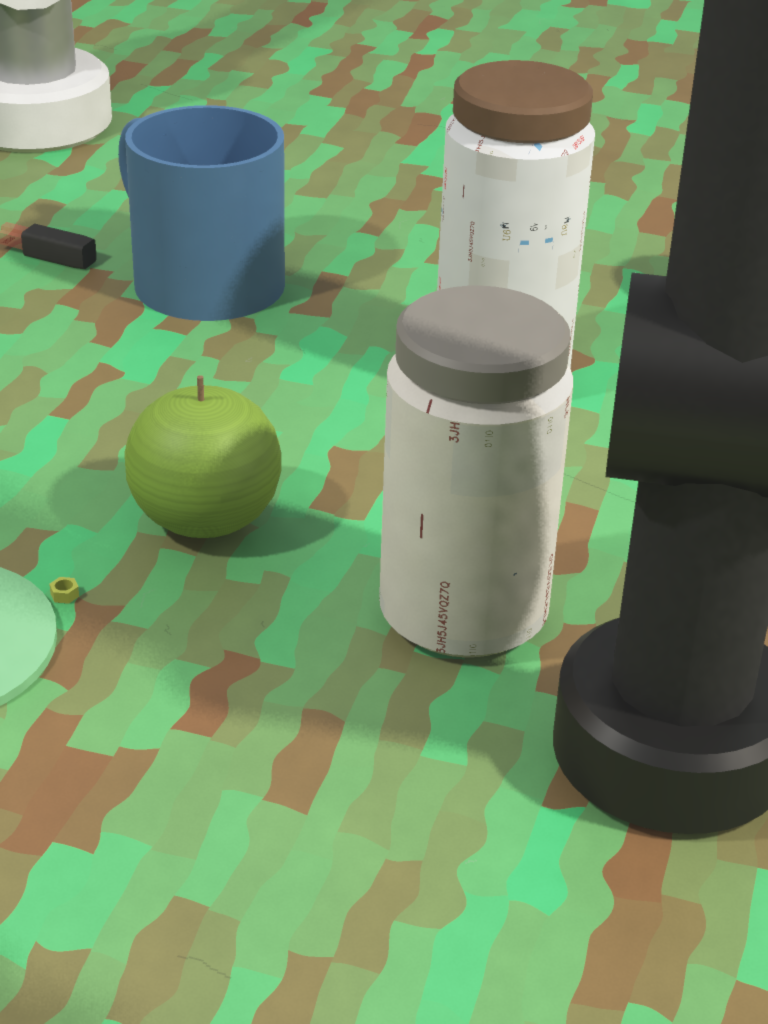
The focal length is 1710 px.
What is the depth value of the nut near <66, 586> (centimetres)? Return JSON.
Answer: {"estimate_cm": 65.0}
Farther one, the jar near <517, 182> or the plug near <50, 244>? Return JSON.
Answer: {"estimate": "plug"}
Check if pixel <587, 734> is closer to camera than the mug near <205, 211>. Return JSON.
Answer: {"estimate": true}
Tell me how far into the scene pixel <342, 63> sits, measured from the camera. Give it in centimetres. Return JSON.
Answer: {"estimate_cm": 111.3}
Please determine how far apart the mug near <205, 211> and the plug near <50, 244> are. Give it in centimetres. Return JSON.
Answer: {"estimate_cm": 11.1}
